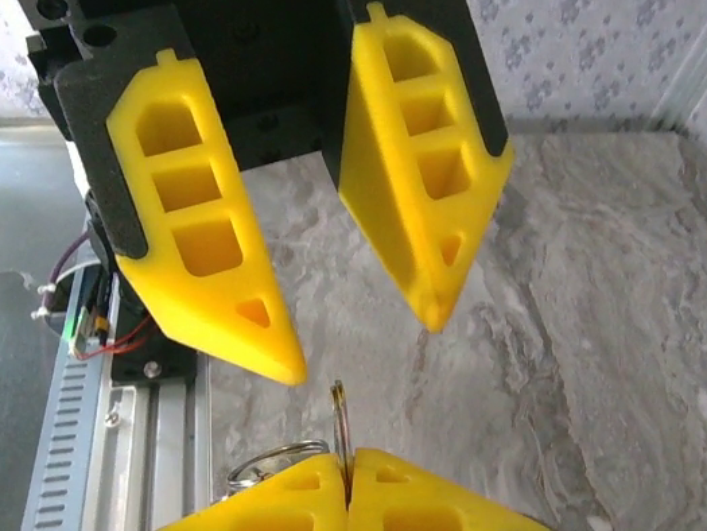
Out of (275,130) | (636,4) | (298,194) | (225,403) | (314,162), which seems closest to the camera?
(275,130)

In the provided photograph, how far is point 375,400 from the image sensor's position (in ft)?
1.49

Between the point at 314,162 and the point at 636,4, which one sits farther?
the point at 636,4

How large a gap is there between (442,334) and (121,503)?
1.013ft

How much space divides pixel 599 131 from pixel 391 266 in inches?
34.35

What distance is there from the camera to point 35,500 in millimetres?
369

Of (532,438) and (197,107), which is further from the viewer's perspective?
(532,438)

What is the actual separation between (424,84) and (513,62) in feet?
2.36

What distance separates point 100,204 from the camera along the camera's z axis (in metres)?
0.09

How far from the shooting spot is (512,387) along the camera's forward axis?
47.8 centimetres

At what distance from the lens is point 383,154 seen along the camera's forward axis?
0.361ft

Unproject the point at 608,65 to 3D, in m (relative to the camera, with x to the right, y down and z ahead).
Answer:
(0.374, -0.294, 0.785)

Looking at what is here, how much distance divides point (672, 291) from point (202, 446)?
518mm

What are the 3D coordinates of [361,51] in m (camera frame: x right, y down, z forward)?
(0.002, -0.044, 0.110)

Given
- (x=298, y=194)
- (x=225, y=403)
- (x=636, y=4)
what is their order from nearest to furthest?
1. (x=225, y=403)
2. (x=298, y=194)
3. (x=636, y=4)

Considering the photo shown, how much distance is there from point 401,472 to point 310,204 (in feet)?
1.81

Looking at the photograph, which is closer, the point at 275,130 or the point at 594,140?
the point at 275,130

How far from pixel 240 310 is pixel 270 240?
48.3cm

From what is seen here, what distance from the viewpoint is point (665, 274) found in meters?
0.60

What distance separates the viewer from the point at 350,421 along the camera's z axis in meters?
0.44

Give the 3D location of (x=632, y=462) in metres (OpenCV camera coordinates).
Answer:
(0.235, 0.166, 0.441)

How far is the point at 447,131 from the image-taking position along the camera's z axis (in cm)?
11.0

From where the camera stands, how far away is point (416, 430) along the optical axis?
44.0cm
